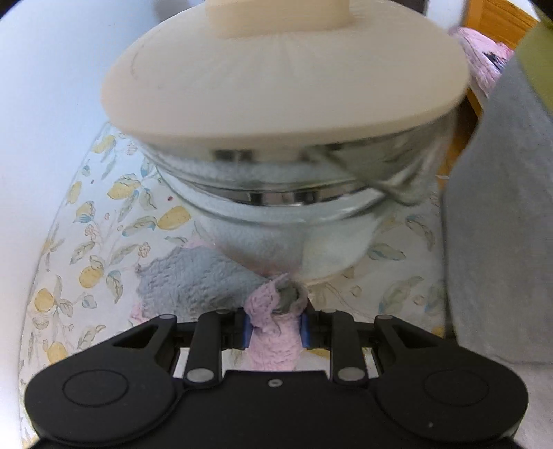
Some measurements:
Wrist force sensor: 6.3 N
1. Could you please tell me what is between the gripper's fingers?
A crumpled pink and grey cloth
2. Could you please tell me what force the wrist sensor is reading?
The wrist force sensor is reading 6.3 N.
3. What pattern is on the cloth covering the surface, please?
Yellow fruit and leaves
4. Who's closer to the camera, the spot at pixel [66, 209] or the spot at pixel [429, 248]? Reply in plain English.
Of the spot at pixel [66, 209] and the spot at pixel [429, 248], the lower depth value goes to the spot at pixel [429, 248].
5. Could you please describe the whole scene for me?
A black two-fingered gripper holds a crumpled pink and grey cloth above a surface covered with a printed cloth of yellow fruit and leaves. Behind it is a clear glass jar with a metal clasp and a large, pale lid. Grey fabric hangs at the right, and part of a wooden piece of furniture shows in the background.
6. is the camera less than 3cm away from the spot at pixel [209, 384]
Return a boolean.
false
